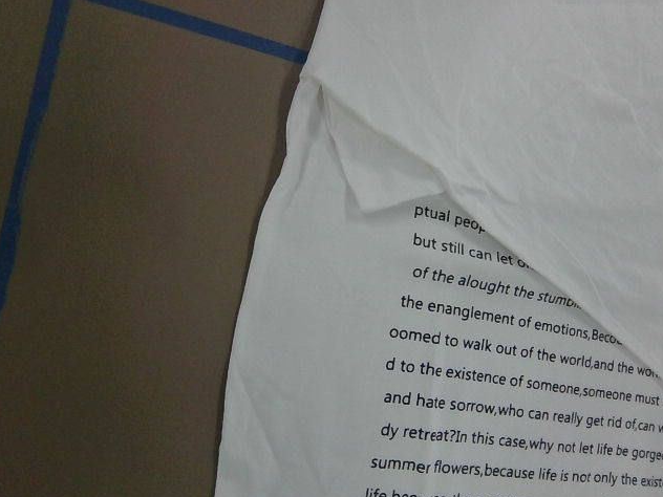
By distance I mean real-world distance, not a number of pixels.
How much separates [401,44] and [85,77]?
0.691 feet

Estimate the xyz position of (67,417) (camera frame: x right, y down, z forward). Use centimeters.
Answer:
(-15.3, 9.8, 28.2)

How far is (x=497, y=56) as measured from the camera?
1.232 feet

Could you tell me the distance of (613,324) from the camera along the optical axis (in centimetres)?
39.8

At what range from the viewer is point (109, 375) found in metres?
0.290

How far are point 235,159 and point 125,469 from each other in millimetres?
201

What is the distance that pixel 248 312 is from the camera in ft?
1.029

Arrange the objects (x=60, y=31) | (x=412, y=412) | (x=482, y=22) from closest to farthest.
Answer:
(x=60, y=31) → (x=412, y=412) → (x=482, y=22)

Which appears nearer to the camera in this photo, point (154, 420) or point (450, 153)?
point (154, 420)

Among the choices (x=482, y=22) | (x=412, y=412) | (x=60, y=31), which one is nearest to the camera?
(x=60, y=31)

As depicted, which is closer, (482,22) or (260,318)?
(260,318)

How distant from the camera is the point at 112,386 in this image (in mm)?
290

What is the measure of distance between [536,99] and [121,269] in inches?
12.95

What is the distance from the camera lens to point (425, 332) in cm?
35.0

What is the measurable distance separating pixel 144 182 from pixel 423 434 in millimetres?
253

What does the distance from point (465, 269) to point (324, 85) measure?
0.166m

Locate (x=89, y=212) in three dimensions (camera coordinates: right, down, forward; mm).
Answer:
(-143, -21, 290)

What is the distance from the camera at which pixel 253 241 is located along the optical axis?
12.49 inches

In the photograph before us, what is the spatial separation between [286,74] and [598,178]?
264 millimetres

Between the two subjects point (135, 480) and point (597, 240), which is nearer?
point (135, 480)

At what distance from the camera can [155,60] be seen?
303 mm

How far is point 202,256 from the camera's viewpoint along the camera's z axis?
0.308 metres

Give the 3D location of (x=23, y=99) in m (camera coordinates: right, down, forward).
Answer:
(-0.178, -0.087, 0.282)
